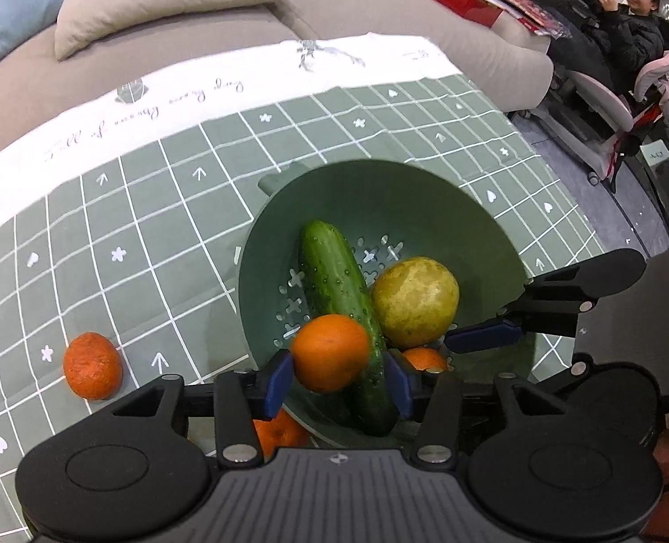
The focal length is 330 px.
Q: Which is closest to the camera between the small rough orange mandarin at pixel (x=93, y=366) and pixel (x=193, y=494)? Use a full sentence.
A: Between the small rough orange mandarin at pixel (x=93, y=366) and pixel (x=193, y=494), the one that comes first in depth is pixel (x=193, y=494).
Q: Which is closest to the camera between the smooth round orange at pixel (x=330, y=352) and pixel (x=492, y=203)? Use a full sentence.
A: Between the smooth round orange at pixel (x=330, y=352) and pixel (x=492, y=203), the one that comes first in depth is the smooth round orange at pixel (x=330, y=352).
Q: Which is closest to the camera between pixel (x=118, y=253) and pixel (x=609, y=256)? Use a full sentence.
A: Between pixel (x=118, y=253) and pixel (x=609, y=256), the one that comes first in depth is pixel (x=609, y=256).
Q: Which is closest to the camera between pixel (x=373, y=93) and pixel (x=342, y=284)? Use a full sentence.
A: Between pixel (x=373, y=93) and pixel (x=342, y=284), the one that comes first in depth is pixel (x=342, y=284).
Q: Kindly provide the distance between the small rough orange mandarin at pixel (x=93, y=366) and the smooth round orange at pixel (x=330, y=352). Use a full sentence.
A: The segment joining the small rough orange mandarin at pixel (x=93, y=366) and the smooth round orange at pixel (x=330, y=352) has a length of 16.0 centimetres.
